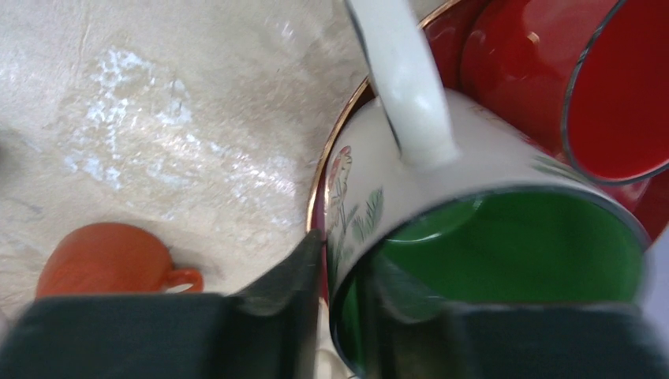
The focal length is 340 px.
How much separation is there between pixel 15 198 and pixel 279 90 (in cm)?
15.2

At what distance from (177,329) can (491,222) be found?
0.184 m

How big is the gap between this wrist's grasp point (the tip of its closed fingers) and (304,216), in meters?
0.083

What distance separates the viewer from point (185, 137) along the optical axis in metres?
0.186

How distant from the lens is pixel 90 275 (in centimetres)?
17.1

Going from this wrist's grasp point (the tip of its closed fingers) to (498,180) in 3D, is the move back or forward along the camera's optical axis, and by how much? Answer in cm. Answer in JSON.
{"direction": "back", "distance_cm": 4.3}

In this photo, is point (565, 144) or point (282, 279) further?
point (565, 144)

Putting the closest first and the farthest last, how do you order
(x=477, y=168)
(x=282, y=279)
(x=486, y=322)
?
(x=486, y=322), (x=282, y=279), (x=477, y=168)

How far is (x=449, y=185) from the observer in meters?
0.107

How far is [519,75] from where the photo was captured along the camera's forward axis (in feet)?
0.484

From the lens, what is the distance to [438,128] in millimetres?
107

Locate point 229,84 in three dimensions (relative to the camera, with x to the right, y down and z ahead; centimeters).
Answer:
(-5.8, -5.8, 17.9)

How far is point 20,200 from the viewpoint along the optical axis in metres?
0.181

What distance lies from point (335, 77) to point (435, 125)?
10.0 centimetres

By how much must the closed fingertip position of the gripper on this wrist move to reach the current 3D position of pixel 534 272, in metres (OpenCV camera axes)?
(0.094, 0.011, 0.014)

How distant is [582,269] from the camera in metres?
0.143

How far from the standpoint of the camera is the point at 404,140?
0.362 ft

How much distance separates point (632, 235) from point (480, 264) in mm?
72

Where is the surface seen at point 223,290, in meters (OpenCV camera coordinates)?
(-0.082, 0.067, 0.240)

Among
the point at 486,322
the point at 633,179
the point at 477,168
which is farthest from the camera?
the point at 633,179

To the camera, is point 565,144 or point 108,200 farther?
point 108,200

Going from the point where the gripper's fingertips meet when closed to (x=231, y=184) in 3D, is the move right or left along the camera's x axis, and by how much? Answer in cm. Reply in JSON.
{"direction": "left", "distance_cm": 6.4}

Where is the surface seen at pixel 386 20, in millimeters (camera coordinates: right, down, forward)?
(12, -45, 89)

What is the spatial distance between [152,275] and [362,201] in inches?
5.63

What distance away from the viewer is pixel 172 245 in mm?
215

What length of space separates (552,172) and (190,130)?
0.170 meters

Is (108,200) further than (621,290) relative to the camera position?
Yes
